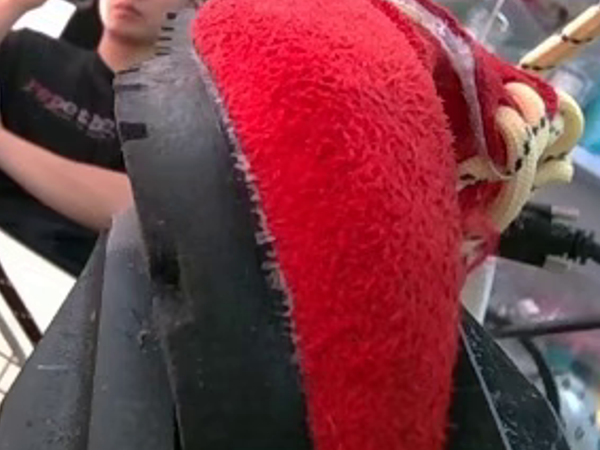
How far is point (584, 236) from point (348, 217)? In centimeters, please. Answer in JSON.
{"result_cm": 21.8}
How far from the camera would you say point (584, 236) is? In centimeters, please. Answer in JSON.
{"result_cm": 26.5}
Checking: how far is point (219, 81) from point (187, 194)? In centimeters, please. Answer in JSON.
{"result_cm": 1.0}
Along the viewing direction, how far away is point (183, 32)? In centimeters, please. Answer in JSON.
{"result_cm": 7.6}
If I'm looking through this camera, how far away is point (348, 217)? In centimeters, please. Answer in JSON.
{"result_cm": 6.2}
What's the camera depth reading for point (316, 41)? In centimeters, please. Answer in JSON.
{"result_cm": 6.9}
